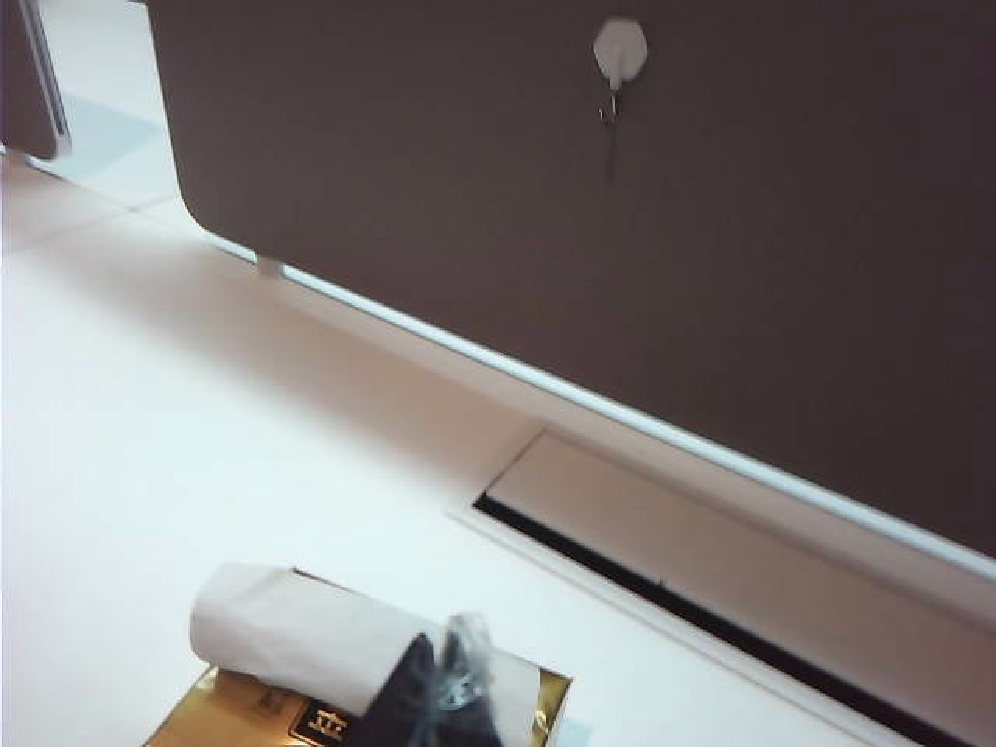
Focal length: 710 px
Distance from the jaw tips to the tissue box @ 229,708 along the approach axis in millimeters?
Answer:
94
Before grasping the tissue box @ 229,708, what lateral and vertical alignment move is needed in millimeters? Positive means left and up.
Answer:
[95, -161]
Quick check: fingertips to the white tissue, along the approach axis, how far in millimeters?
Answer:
105
